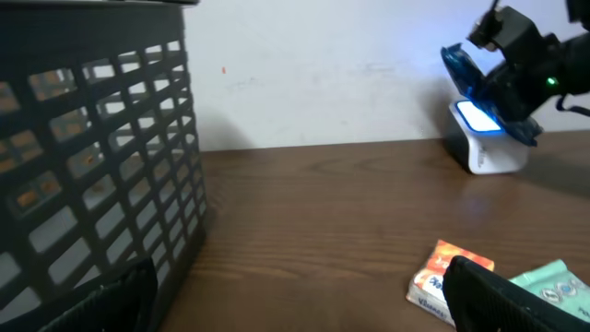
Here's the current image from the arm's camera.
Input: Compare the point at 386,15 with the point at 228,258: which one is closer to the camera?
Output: The point at 228,258.
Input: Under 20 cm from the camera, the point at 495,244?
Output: No.
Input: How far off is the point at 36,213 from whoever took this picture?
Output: 14.7 cm.
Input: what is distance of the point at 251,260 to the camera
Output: 36.5 cm.
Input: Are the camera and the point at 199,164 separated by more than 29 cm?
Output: Yes.
